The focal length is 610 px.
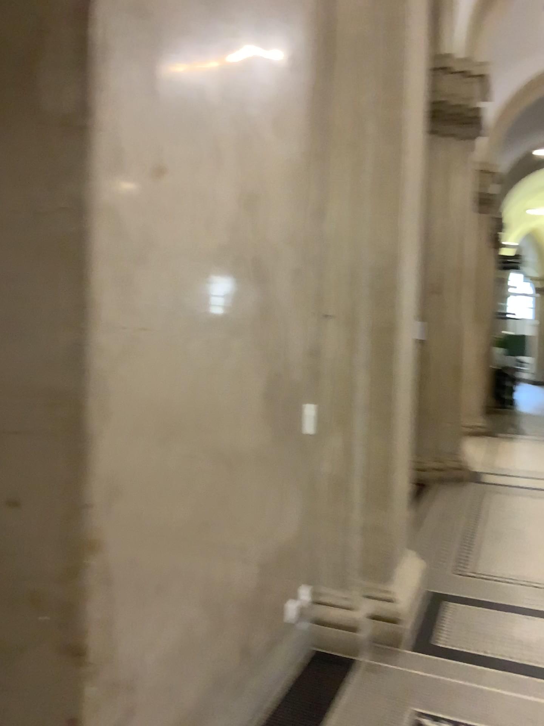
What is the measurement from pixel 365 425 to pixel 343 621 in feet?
3.20

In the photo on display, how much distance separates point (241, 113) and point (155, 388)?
104 cm

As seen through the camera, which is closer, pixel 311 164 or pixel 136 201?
pixel 136 201

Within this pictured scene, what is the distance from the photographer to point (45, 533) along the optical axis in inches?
57.6

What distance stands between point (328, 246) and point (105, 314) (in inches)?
69.0

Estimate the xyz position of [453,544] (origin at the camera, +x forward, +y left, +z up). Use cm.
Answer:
(462, -137, -139)

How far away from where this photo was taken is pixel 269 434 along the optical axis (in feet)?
8.02

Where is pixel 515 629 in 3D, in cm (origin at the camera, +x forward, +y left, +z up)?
(333, -133, -147)

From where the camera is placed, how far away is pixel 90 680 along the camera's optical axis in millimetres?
1466

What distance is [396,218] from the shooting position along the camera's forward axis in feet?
10.4

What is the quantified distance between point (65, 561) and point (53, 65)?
3.84ft

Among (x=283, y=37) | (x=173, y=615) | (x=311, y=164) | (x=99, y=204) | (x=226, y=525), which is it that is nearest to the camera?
(x=99, y=204)

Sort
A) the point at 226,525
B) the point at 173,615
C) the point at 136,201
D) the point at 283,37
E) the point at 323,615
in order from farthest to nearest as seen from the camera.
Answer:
the point at 323,615 > the point at 283,37 > the point at 226,525 > the point at 173,615 > the point at 136,201

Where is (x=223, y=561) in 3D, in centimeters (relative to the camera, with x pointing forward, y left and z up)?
(211, 17, -69)

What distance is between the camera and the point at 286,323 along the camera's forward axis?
8.45 ft

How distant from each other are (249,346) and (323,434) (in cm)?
96

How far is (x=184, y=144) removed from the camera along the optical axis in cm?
176

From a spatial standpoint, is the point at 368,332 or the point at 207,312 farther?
the point at 368,332

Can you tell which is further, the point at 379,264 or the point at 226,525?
the point at 379,264

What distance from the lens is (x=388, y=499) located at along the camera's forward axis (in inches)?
126

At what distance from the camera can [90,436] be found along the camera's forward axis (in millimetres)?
1431

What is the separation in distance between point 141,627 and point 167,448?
19.0 inches

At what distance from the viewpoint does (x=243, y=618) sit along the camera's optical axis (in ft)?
7.48
